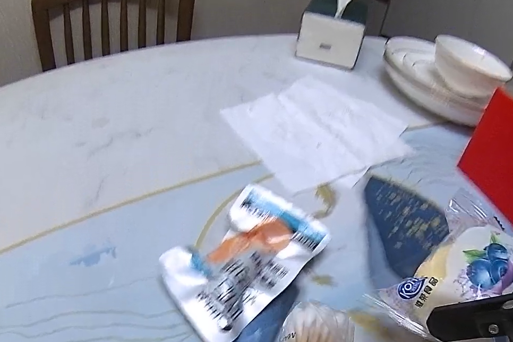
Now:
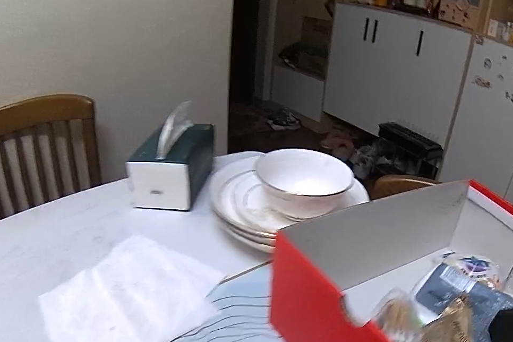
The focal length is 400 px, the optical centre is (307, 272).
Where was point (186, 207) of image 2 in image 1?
[351, 65]
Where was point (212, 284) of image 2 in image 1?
[400, 129]
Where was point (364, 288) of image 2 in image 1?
out of view
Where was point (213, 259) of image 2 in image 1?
[391, 110]
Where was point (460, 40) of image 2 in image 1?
out of view
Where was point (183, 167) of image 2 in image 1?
[362, 28]
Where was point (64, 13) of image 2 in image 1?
out of view
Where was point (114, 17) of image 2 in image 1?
out of view
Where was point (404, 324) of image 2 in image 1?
out of view
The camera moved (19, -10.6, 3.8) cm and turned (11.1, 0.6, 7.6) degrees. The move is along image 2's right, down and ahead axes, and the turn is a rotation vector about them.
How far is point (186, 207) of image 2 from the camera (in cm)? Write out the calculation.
Same point in image 1: (351, 65)
Lens distortion: too large to triangulate
Depth by eye ≈ 52.1 cm
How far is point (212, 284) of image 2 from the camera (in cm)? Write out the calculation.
Same point in image 1: (400, 129)
Lens distortion: too large to triangulate
Depth by eye ≈ 42.6 cm
